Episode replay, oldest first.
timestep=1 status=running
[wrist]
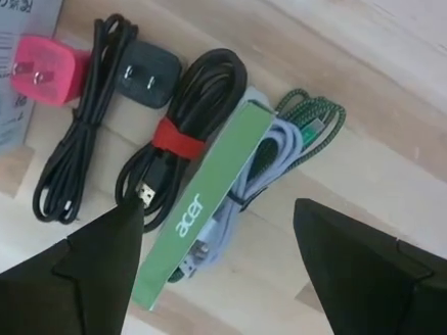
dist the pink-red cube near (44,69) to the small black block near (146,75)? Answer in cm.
Around 5.8 centimeters.
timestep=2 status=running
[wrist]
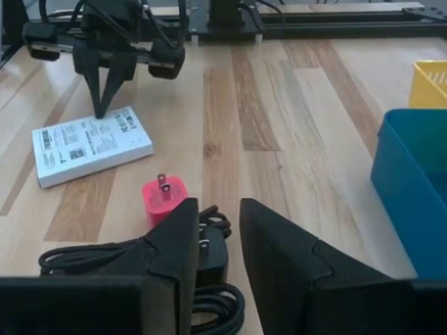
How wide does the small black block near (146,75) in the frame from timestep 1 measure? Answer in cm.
I'd say 3.1 centimeters.
